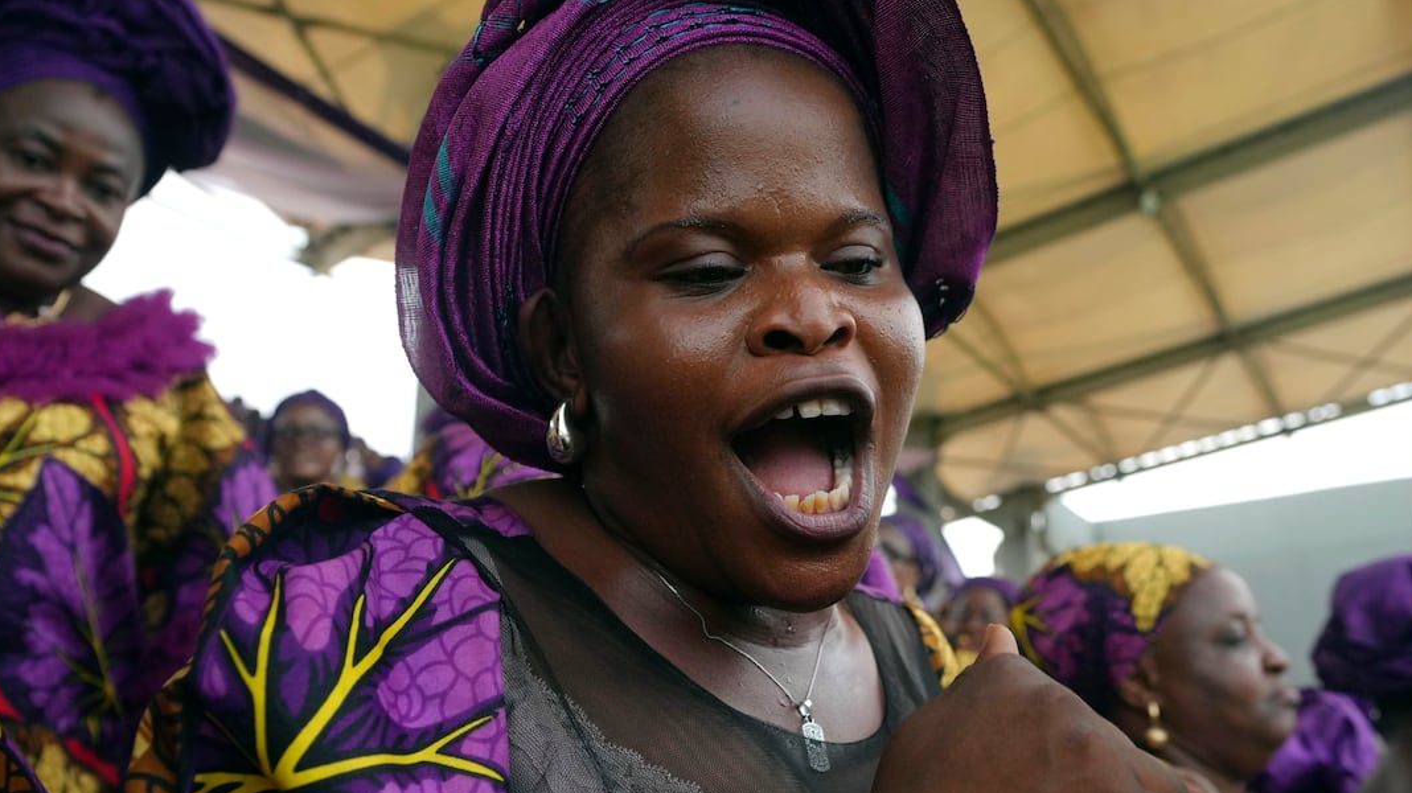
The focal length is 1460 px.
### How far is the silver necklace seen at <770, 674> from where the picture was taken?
around 85.8 centimetres

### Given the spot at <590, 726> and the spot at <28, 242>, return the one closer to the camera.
the spot at <590, 726>

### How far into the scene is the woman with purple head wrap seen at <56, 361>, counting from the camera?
around 136.5 centimetres

